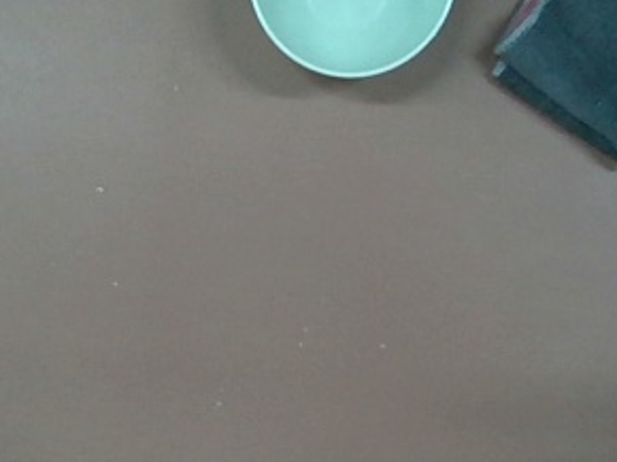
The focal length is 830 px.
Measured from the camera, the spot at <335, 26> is 0.529 m away.
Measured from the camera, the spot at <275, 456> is 0.552 m away.
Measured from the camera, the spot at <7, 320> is 0.544 m away.
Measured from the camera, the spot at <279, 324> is 0.548 m away.
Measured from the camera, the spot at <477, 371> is 0.552 m away.
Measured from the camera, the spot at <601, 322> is 0.551 m away.
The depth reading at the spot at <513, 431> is 0.554 m.
